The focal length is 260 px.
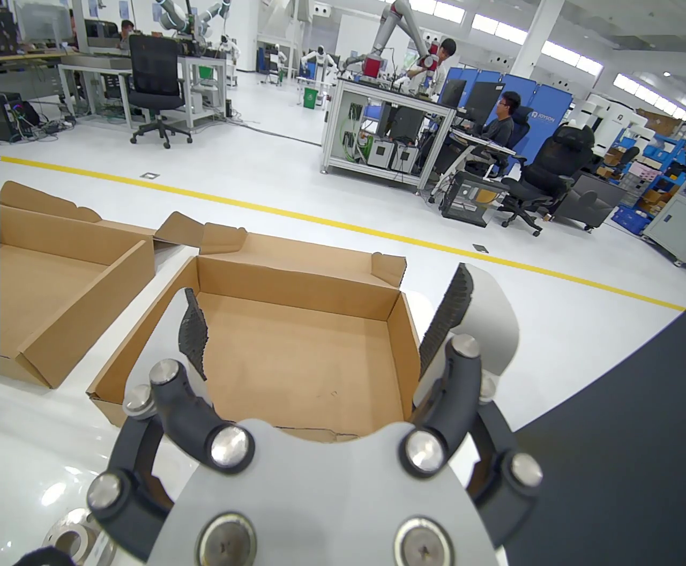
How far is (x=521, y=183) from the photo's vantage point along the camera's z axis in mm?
2975

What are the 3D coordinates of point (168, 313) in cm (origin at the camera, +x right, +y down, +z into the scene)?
(-6.2, 1.5, 10.1)

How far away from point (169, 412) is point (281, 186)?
2.516 m

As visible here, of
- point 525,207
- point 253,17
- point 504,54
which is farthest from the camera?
point 253,17

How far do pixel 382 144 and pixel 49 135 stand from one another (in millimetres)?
3494

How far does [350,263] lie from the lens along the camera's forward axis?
61.1 cm

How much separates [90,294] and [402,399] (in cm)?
40.1

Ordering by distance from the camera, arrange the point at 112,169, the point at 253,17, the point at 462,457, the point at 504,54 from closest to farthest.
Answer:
the point at 462,457 → the point at 112,169 → the point at 504,54 → the point at 253,17

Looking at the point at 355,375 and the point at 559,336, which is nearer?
the point at 355,375

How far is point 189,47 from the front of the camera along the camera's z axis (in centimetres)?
297.9

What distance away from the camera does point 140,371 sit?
83mm

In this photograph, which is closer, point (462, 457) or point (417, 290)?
point (462, 457)

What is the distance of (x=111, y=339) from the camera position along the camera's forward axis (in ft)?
1.073

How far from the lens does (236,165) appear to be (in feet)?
8.430

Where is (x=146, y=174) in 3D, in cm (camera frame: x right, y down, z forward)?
(-153.4, -85.0, 214.8)

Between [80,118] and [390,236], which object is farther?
[80,118]

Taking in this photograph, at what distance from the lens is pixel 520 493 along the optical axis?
60mm

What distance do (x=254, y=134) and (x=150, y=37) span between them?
138.6cm

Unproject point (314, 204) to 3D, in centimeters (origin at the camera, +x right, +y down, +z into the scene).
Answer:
(-12.1, -61.3, 224.1)

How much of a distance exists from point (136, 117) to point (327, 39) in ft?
16.353

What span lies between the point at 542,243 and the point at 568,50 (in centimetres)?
598.6

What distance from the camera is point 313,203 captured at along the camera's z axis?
223.8 centimetres

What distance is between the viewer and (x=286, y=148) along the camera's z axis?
10.513 feet
